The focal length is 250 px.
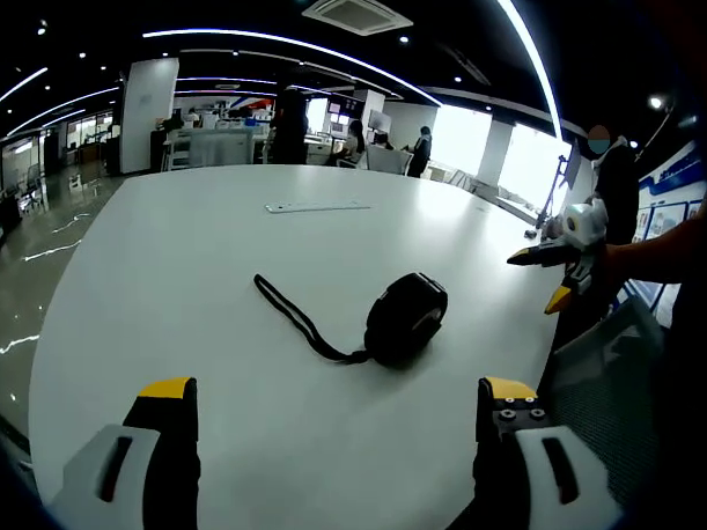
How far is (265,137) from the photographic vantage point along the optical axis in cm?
285.9

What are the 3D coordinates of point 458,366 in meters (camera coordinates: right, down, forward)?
(0.123, 0.117, 0.248)

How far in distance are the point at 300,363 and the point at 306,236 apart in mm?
277

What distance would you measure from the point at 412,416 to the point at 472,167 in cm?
613.4

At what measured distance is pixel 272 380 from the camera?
0.190 m

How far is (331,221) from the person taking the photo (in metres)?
0.536

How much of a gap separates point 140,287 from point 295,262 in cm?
23.5

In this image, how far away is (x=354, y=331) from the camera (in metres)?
0.267

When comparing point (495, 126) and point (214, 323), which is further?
point (495, 126)

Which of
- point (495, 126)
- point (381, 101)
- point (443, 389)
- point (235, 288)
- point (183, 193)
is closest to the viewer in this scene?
point (443, 389)

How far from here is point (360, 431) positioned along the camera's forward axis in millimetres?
167

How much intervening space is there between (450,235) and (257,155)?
3047mm

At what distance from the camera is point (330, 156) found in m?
3.428

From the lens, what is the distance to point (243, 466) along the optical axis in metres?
0.116

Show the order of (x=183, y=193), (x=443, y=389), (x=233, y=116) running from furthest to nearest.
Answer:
(x=233, y=116) > (x=183, y=193) > (x=443, y=389)

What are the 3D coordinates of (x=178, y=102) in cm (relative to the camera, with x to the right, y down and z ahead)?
(-439.6, -419.3, 395.5)

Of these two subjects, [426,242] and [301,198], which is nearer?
[426,242]

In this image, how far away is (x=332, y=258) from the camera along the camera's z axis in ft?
1.298

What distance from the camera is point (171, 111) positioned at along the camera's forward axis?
3.286 meters

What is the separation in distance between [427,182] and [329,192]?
118.7cm

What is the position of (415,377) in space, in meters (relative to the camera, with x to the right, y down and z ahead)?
(0.064, 0.115, 0.226)

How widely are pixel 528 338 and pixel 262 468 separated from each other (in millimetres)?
407

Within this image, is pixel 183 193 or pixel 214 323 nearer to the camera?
pixel 214 323
